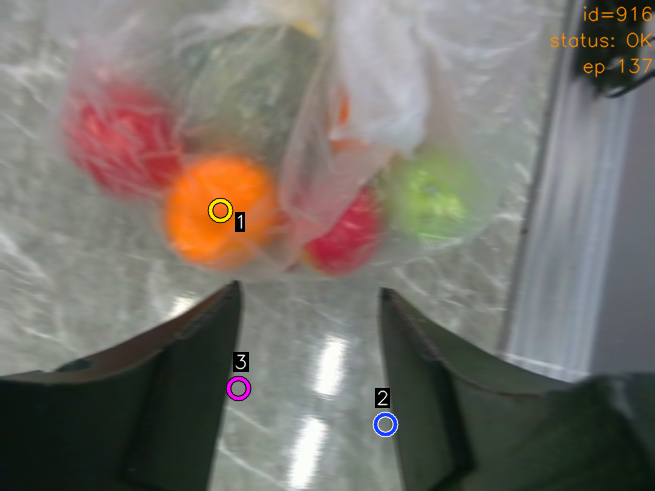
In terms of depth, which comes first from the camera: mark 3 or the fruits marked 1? fruits marked 1
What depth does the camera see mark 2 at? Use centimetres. 34.2
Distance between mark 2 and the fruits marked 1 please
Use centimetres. 22.9
